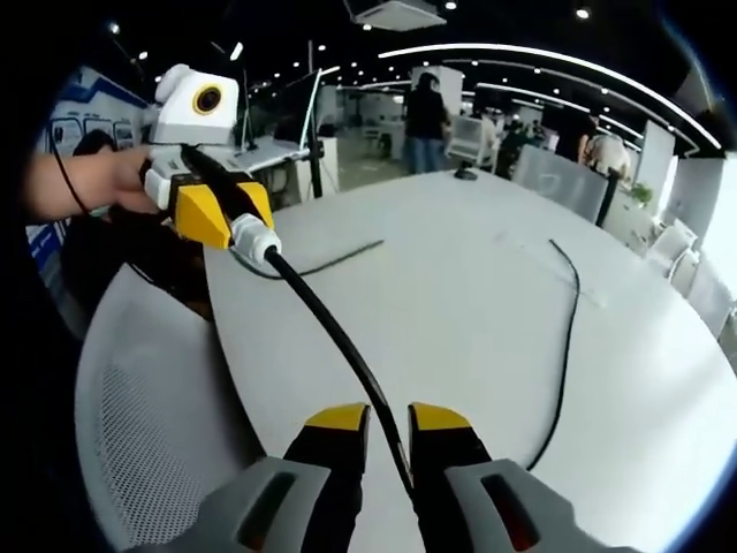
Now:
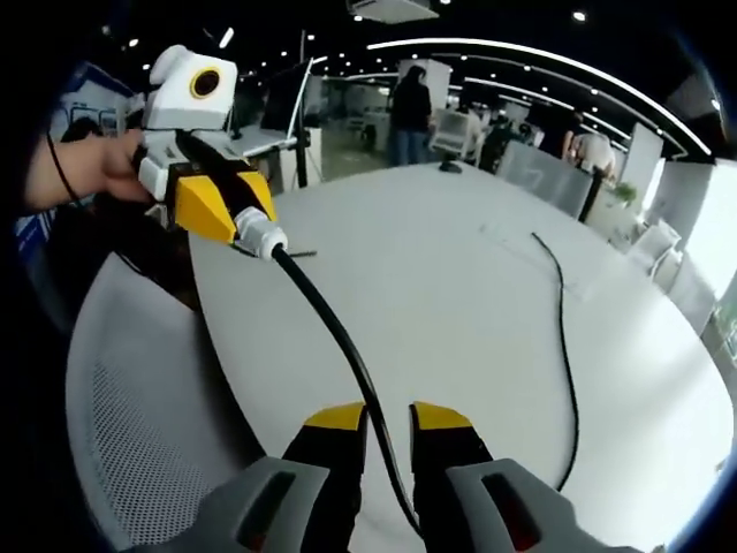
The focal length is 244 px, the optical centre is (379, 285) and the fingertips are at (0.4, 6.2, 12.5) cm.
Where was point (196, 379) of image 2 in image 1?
[206, 384]
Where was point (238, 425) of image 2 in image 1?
[243, 427]
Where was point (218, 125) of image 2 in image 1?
[222, 139]
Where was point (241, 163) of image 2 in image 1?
[242, 174]
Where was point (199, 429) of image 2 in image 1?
[206, 431]
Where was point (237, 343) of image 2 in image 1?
[248, 353]
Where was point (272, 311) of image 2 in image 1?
[283, 322]
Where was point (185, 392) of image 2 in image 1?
[195, 396]
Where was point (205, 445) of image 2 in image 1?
[211, 446]
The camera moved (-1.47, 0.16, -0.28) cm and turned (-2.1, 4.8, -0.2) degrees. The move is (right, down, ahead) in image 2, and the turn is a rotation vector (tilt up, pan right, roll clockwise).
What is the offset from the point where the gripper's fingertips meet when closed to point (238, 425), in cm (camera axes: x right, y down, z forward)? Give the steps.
Match in image 1: (243, 427)
Lens distortion: large, but it has little effect on this depth
Without the rotation = (243, 427) rotated by (2.1, -4.8, 0.2) degrees = (218, 422)
Disparity in x = 218 - 238 = -20 px
Pixels from centre = 218 - 379 = -161 px
Depth = (focal length * move right - pixels from centre * move ahead) / disparity = (244 * (-1.47) - (-161) * (-0.28)) / (-20) = (-358.68 - 45.08) / (-20) = -403.76 / (-20) = 20.2 cm
Right of the camera ≈ -15.4 cm
Down from the camera ≈ 15.3 cm
From the fingertips = (right, down, depth) - fingertips = (-15.4, 15.3, 20.2) - (0.4, 6.2, 12.5) = (-15.8, 9.1, 7.7) cm
If I closed now, would that point be between the fingertips? no
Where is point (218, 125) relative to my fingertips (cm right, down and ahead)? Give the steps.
Match in image 1: (222, 139)
Lens distortion: too large to triangulate
Depth by eye ≈ 14.3 cm
Right of the camera ≈ -14.1 cm
Down from the camera ≈ -14.1 cm
From the fingertips = (right, down, depth) - fingertips = (-14.1, -14.1, 14.3) - (0.4, 6.2, 12.5) = (-14.5, -20.3, 1.8) cm
If I closed now, would that point be between the fingertips? no
